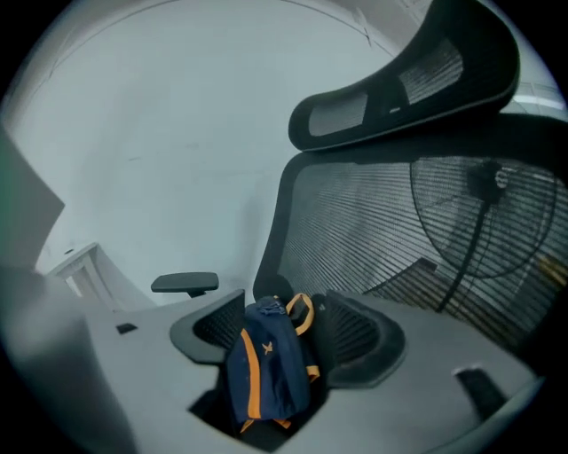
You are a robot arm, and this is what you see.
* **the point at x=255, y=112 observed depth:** 15.7 inches
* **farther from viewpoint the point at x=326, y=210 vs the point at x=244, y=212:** The point at x=244, y=212
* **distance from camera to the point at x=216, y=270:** 21.0 inches
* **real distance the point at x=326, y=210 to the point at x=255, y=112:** 18.0 inches
